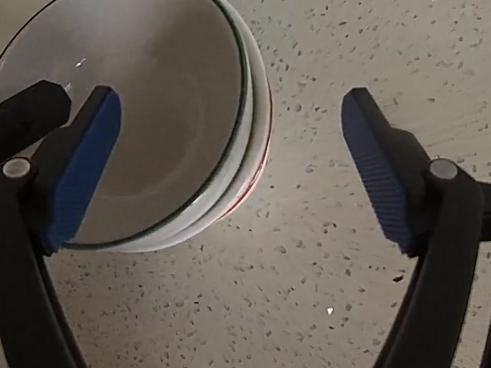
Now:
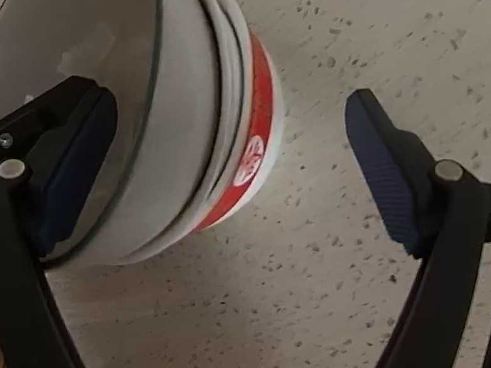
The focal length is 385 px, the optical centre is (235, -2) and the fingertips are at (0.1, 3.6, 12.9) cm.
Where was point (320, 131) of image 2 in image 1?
[288, 159]
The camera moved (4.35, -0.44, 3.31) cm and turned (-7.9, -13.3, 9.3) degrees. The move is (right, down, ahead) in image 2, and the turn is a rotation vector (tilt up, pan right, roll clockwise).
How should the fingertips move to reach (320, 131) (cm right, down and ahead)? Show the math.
Match in image 1: (288, 159)
Lens distortion: significant, but it mostly cancels in the depth
Without the rotation = (288, 159) rotated by (7.9, 13.3, -9.3) degrees = (401, 90)
Shift in x = 401 - 320 = 81 px
Pixels from centre = 401 - 235 = 166 px
Depth = (focal length * move right - pixels from centre * move ahead) / shift = (385 * 4.35 - 166 * 3.31) / 81 = (1674.75 - 549.46) / 81 = 1125.29 / 81 = 13.9 cm
Right of the camera ≈ 3.3 cm
Down from the camera ≈ 5.1 cm
Offset = (right, down, depth) - fingertips = (3.3, 5.1, 13.9) - (0.1, 3.6, 12.9) = (3.2, 1.5, 1.0) cm
If I closed now, would that point be between the fingertips? maybe
